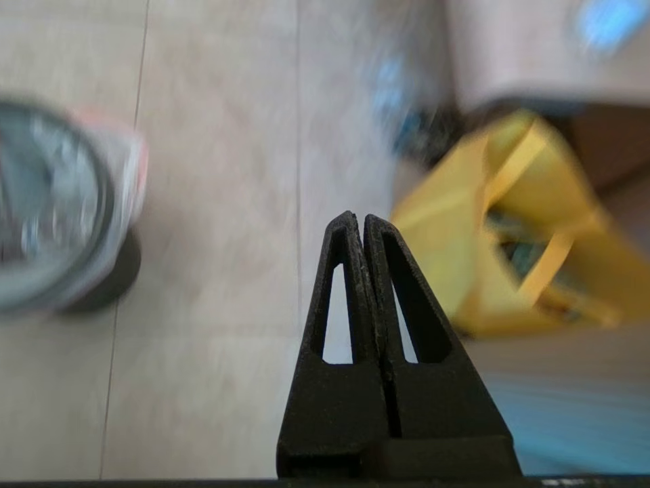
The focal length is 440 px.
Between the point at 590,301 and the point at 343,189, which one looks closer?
the point at 590,301

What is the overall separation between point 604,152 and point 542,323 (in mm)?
329

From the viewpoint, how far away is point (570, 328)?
17.98 inches

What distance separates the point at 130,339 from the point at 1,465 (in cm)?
24.6

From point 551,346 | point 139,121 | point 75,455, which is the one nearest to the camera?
point 551,346

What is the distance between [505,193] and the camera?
22.61 inches

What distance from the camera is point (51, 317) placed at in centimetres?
70.3

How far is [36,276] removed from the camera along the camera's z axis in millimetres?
474

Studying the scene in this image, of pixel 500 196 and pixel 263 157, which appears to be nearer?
pixel 500 196

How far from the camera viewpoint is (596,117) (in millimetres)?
531

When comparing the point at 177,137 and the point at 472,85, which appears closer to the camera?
the point at 472,85

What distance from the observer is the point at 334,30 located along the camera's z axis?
35.86 inches

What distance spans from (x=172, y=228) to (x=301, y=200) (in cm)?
23.5

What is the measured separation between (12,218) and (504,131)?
2.147ft

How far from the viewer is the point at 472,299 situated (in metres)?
0.630

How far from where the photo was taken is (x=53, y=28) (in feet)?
2.702

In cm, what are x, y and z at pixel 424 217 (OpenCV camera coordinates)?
(15.5, -4.2, 67.5)

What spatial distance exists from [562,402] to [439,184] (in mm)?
332

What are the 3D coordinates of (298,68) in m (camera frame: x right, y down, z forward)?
(-0.055, -0.354, 0.876)

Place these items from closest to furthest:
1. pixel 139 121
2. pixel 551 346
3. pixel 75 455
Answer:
pixel 551 346 < pixel 75 455 < pixel 139 121

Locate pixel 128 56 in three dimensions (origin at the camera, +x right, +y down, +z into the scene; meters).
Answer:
(-0.379, -0.360, 0.830)

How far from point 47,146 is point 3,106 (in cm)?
6.1

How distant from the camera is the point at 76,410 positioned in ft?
2.194
